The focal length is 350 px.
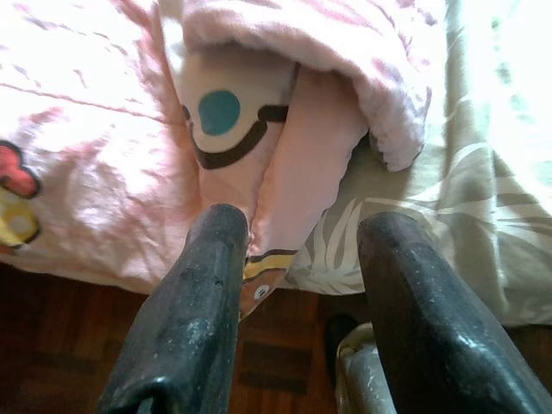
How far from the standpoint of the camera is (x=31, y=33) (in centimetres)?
21.7

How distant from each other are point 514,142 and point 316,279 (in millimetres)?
156

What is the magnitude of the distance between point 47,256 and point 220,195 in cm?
12.4

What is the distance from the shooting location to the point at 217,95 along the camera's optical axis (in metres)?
0.169

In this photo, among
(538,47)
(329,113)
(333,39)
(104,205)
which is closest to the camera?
(333,39)

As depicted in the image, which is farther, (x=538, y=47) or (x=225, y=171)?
(x=538, y=47)

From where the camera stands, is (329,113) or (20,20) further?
(20,20)

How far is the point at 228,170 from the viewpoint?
0.178 meters

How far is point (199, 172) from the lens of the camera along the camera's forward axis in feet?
0.599

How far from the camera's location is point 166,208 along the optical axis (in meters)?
0.192

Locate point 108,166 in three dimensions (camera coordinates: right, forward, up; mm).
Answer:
(-97, 199, 24)

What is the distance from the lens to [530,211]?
21.4 cm

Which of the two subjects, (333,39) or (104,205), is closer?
(333,39)

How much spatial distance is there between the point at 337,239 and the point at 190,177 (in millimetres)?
101

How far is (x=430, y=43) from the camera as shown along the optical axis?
0.623 feet

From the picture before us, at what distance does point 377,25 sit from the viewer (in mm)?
152

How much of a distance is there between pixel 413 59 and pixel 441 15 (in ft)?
0.170

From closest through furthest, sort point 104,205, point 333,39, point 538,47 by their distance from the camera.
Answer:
point 333,39 → point 104,205 → point 538,47

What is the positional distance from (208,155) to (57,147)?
0.095 m

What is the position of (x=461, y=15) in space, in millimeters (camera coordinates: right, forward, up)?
(122, 228, 128)

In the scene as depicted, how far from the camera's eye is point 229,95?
16.7 centimetres

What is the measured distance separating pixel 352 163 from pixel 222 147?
8.7cm

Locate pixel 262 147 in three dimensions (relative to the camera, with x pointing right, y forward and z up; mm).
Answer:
(-8, 174, 30)
